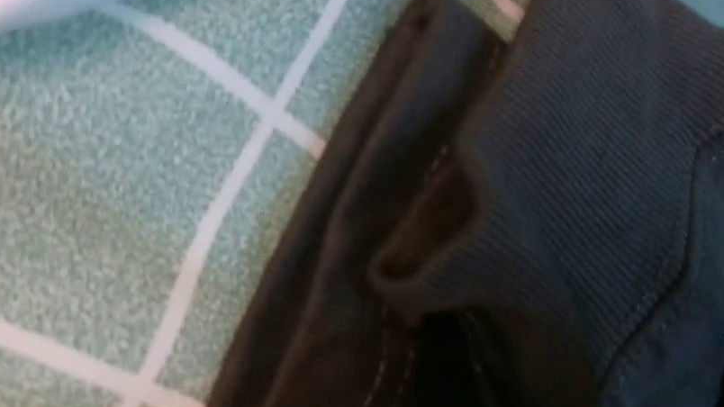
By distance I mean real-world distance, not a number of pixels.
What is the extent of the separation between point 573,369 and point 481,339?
14 mm

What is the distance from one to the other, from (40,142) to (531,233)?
0.214 feet

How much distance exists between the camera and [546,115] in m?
0.117

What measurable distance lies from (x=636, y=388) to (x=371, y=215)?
0.163 feet

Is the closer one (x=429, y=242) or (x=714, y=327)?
(x=429, y=242)

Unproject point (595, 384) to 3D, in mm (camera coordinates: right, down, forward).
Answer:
(33, 26, 120)

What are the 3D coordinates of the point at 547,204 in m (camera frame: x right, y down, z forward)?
(0.026, 0.000, 0.117)

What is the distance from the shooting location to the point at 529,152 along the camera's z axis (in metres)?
0.116

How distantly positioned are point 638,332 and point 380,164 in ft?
0.156

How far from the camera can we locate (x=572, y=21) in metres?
0.121

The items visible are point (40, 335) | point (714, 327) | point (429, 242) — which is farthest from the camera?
point (714, 327)

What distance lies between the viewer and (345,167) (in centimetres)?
10.8

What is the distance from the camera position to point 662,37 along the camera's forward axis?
5.15 inches

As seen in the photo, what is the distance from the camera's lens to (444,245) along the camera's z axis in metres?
0.109

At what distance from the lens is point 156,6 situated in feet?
0.324

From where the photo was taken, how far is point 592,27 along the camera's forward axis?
0.401 ft

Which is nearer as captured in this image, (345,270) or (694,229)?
(345,270)

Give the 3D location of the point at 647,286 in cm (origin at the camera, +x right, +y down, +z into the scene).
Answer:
(4.2, 1.2, 12.5)

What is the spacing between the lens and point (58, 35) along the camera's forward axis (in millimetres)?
91

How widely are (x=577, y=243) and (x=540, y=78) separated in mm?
24

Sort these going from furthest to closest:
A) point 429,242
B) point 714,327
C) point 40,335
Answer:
1. point 714,327
2. point 429,242
3. point 40,335

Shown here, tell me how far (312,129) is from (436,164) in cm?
1.8
